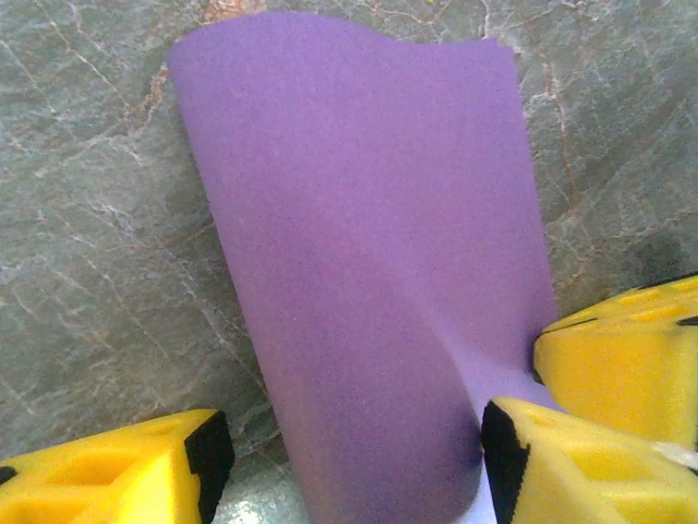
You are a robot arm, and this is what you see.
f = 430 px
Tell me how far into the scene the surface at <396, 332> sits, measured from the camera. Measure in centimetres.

9.6

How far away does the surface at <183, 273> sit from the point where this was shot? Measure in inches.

3.5

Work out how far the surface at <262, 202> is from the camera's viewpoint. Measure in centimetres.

8.4

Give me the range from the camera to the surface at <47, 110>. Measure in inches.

3.1

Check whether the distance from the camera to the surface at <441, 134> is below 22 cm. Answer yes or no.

Yes

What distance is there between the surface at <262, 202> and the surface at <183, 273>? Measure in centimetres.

2.3

